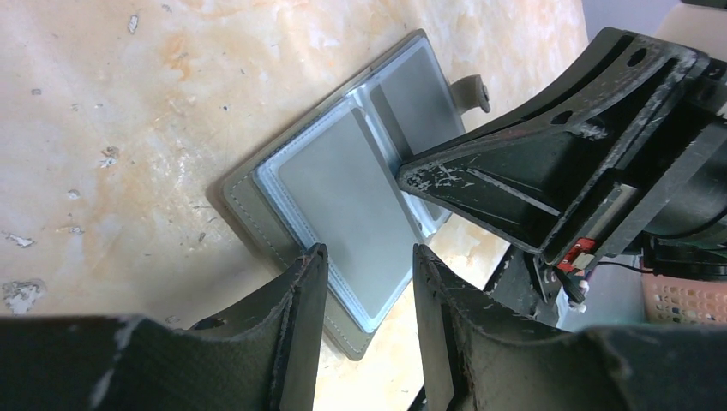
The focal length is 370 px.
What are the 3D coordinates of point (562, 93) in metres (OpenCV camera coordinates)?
(0.089, -0.051, 0.169)

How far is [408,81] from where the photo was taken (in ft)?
0.664

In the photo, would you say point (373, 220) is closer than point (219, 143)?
No

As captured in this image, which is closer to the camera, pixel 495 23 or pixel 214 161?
pixel 214 161

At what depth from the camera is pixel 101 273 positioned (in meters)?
0.109

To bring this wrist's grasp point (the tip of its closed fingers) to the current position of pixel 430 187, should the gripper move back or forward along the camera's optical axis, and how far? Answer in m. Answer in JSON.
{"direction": "forward", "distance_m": 0.039}

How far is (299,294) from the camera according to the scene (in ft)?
0.310

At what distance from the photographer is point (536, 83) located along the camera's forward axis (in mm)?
353

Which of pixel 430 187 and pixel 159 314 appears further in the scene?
pixel 430 187

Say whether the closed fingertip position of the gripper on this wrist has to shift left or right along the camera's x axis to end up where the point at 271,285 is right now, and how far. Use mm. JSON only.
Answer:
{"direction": "left", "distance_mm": 26}

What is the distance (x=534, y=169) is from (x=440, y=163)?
0.044 metres

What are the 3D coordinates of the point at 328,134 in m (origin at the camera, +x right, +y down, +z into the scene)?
(-0.018, -0.031, 0.163)

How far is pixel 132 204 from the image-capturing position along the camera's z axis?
0.115m

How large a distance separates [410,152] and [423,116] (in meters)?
0.024

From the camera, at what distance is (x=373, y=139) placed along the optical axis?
0.600 feet

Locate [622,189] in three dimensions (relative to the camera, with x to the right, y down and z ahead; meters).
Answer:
(0.105, -0.007, 0.152)

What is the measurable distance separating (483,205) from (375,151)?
0.062 meters

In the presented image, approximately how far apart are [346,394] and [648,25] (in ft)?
2.014

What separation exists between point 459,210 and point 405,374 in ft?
0.327

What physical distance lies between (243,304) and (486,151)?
131 mm

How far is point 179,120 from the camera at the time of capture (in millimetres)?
126

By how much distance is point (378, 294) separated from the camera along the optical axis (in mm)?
185

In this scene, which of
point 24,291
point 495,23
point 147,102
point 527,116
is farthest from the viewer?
point 495,23

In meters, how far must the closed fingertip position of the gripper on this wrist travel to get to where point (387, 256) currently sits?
0.042

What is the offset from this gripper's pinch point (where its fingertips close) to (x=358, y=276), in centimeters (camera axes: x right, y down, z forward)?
(-0.5, 1.4, 2.6)

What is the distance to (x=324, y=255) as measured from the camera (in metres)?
0.141

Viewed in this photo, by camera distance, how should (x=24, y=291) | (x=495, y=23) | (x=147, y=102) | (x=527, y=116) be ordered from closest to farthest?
(x=24, y=291)
(x=147, y=102)
(x=527, y=116)
(x=495, y=23)
